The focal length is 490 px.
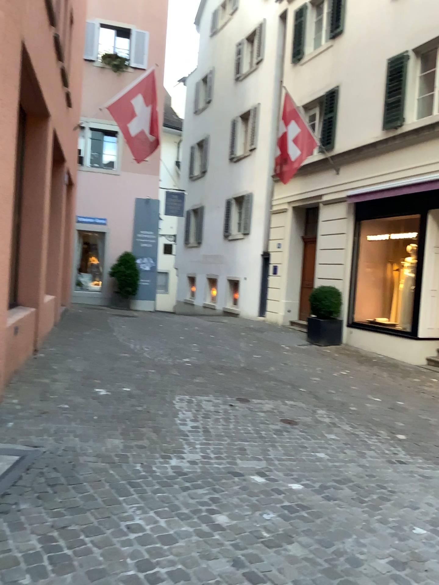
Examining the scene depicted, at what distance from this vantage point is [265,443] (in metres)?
4.24

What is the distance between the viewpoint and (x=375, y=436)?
4965 mm

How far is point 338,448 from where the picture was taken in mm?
4398

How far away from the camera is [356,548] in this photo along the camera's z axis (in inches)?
103

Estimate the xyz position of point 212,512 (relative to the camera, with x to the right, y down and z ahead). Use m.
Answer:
(-0.03, 1.28, 2.76)

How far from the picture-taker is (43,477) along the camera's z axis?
9.50ft

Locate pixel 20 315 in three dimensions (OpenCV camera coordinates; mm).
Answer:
(-1765, 261, 4344)

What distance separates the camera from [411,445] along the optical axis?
15.9ft

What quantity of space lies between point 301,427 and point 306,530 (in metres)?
2.19

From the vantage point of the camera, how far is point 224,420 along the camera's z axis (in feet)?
15.8

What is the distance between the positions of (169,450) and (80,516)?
1256mm

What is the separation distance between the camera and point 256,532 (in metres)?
2.61

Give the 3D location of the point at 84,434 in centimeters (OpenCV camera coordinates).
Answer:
(-103, 114, 376)

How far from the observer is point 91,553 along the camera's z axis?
7.24 ft
